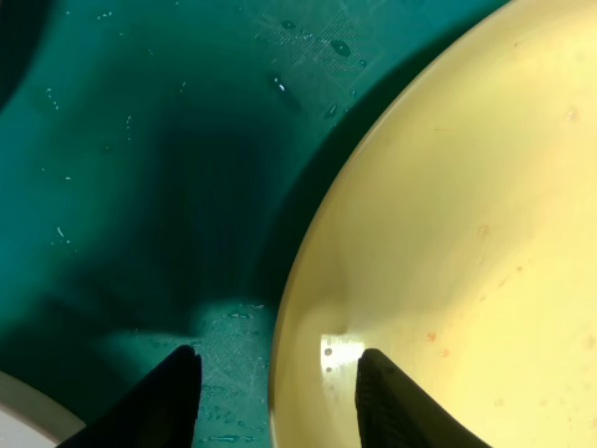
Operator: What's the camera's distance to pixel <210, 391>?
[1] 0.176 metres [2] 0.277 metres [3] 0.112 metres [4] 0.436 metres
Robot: [3] 0.112 metres
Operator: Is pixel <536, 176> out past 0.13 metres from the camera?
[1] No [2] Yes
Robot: [1] No
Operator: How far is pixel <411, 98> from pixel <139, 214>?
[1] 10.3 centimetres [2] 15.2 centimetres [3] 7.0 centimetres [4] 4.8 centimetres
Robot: [3] 7.0 centimetres
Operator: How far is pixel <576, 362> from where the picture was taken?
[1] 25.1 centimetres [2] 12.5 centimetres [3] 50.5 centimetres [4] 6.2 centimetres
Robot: [2] 12.5 centimetres
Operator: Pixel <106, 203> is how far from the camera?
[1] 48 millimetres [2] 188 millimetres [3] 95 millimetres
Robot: [3] 95 millimetres
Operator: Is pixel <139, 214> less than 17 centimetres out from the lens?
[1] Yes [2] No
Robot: [1] Yes
